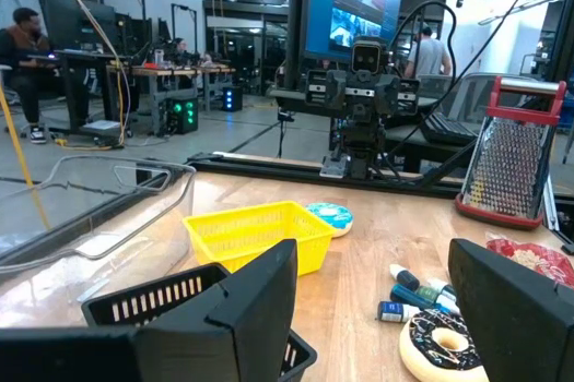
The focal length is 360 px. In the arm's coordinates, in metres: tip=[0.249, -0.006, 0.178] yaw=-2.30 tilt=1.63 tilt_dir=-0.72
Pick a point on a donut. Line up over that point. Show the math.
Donut: pixel (440, 356)
Spot straight below the gripper: below the picture
Gap right in the picture ≈ 0.087 m
Gap up in the picture ≈ 0.142 m
Picture right, in the arm's axes = (cos(yaw), sin(yaw)) = (cos(-2.30), sin(-2.30)) = (-0.666, -0.746)
Picture up, in the arm's axes = (-sin(yaw), cos(yaw)) = (0.746, -0.666)
Move = gap right × picture right + gap up × picture up = 0.087 × (-0.666, -0.746) + 0.142 × (0.746, -0.666) = (0.048, -0.159) m
Goal = tip + move = (0.249, -0.006) + (0.048, -0.159) = (0.297, -0.165) m
Distance to move = √(0.048² + (-0.159)²) = 0.166 m
Already lined up (within 0.02 m)? 0.166 ≥ 0.02, so no
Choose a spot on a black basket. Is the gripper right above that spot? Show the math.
Black basket: pixel (131, 306)
Spot straight below the gripper: below the picture
Gap right in the picture ≈ -0.171 m
Gap up in the picture ≈ 0.149 m
Picture right, in the arm's axes = (cos(yaw), sin(yaw)) = (cos(-2.30), sin(-2.30)) = (-0.666, -0.746)
Picture up, in the arm's axes = (-sin(yaw), cos(yaw)) = (0.746, -0.666)
Move = gap right × picture right + gap up × picture up = -0.171 × (-0.666, -0.746) + 0.149 × (0.746, -0.666) = (0.225, 0.028) m
Goal = tip + move = (0.249, -0.006) + (0.225, 0.028) = (0.474, 0.022) m
Distance to move = √(0.225² + 0.028²) = 0.227 m
Lined up (within 0.02 m)? 0.227 ≥ 0.02, so no
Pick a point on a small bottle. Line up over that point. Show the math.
Small bottle: pixel (400, 274)
Spot straight below the gripper: below the picture
Gap right in the picture ≈ 0.076 m
Gap up in the picture ≈ 0.278 m
Picture right, in the arm's axes = (cos(yaw), sin(yaw)) = (cos(-2.30), sin(-2.30)) = (-0.666, -0.746)
Picture up, in the arm's axes = (-sin(yaw), cos(yaw)) = (0.746, -0.666)
Move = gap right × picture right + gap up × picture up = 0.076 × (-0.666, -0.746) + 0.278 × (0.746, -0.666) = (0.157, -0.242) m
Goal = tip + move = (0.249, -0.006) + (0.157, -0.242) = (0.406, -0.248) m
Distance to move = √(0.157² + (-0.242)²) = 0.288 m
Already lined up (within 0.02 m)? 0.288 ≥ 0.02, so no
